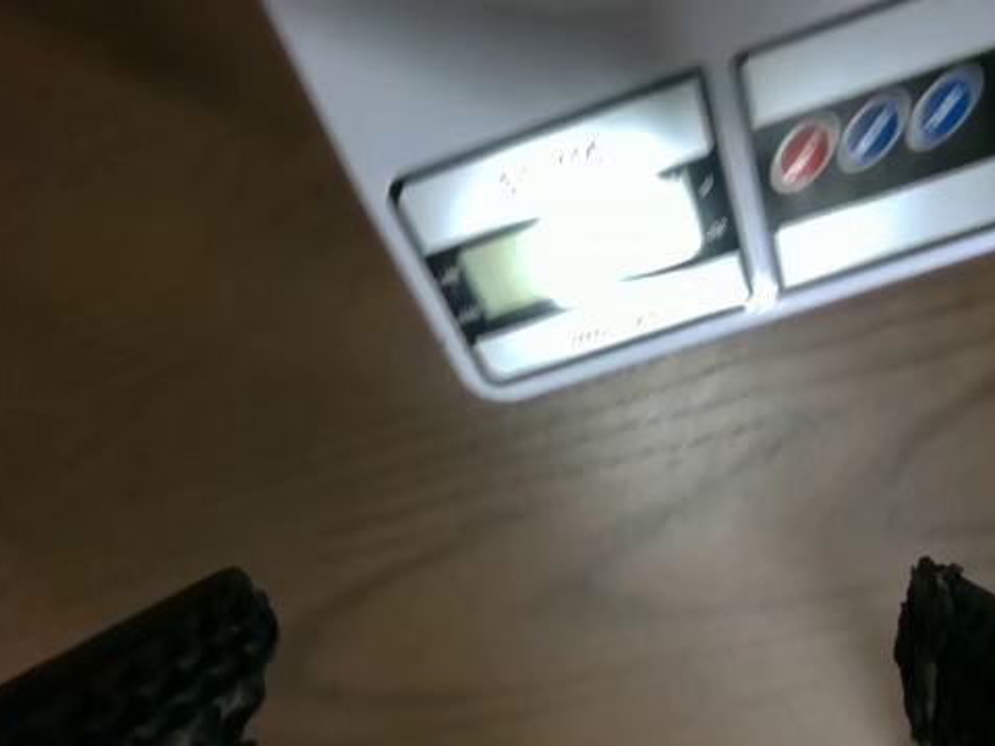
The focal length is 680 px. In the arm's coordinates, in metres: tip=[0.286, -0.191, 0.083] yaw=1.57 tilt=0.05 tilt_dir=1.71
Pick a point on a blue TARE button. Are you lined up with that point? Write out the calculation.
Blue TARE button: at (944, 110)
Spot straight below the gripper: (569, 369)
Offset right in the picture: about 0.077 m
Offset up in the picture: about 0.062 m
Picture right, in the arm's axes = (cos(yaw), sin(yaw)) = (cos(1.57), sin(1.57)) = (0.001, 1.000)
Picture up, in the arm's axes = (-sin(yaw), cos(yaw)) = (-1.000, 0.001)
Move = offset right * picture right + offset up * picture up = 0.077 * (0.001, 1.000) + 0.062 * (-1.000, 0.001) = (-0.062, 0.077) m
Goal = tip + move = (0.286, -0.191) + (-0.062, 0.077) = (0.224, -0.114) m
Distance to move = sqrt((-0.062)^2 + 0.077^2) = 0.099 m
Lined up (within 0.02 m)? 0.099 >= 0.02, so no
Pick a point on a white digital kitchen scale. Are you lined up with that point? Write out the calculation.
White digital kitchen scale: at (654, 168)
Spot straight below the gripper: (569, 369)
Offset right in the picture: about 0.018 m
Offset up in the picture: about 0.049 m
Picture right, in the arm's axes = (cos(yaw), sin(yaw)) = (cos(1.57), sin(1.57)) = (0.001, 1.000)
Picture up, in the arm's axes = (-sin(yaw), cos(yaw)) = (-1.000, 0.001)
Move = offset right * picture right + offset up * picture up = 0.018 * (0.001, 1.000) + 0.049 * (-1.000, 0.001) = (-0.049, 0.018) m
Goal = tip + move = (0.286, -0.191) + (-0.049, 0.018) = (0.237, -0.173) m
Distance to move = sqrt((-0.049)^2 + 0.018^2) = 0.052 m
Lined up (within 0.02 m)? 0.052 >= 0.02, so no
